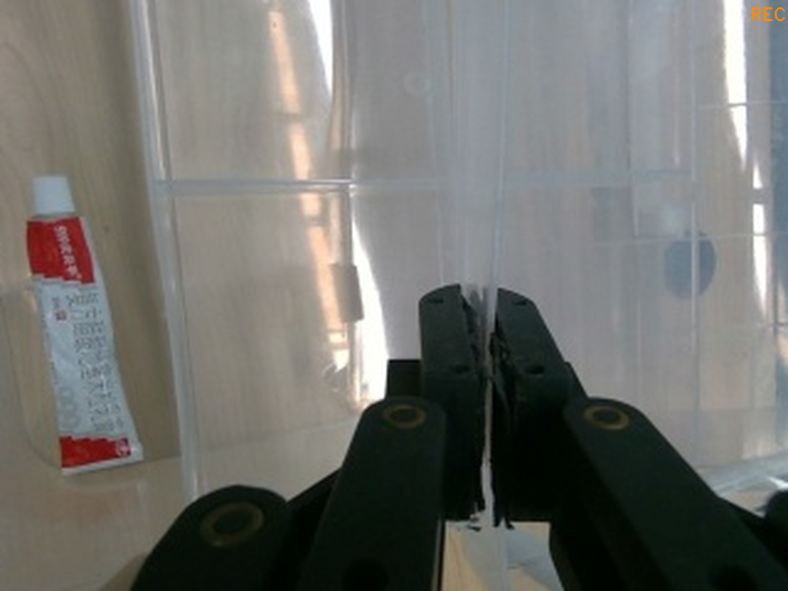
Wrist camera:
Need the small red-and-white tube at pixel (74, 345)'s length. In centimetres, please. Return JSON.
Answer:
{"estimate_cm": 13}
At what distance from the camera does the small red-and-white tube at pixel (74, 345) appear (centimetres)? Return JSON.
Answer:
{"estimate_cm": 23}
